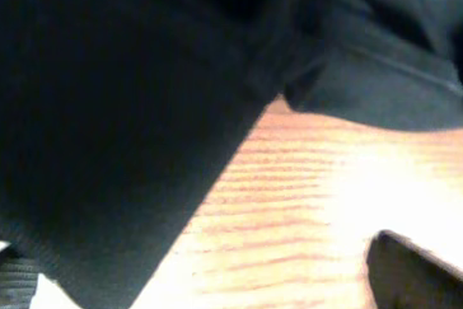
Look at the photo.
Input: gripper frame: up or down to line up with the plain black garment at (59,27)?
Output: up
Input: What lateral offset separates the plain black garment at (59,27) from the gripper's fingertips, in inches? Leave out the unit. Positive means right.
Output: -1.4
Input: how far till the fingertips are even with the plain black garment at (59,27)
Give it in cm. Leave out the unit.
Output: 2.8
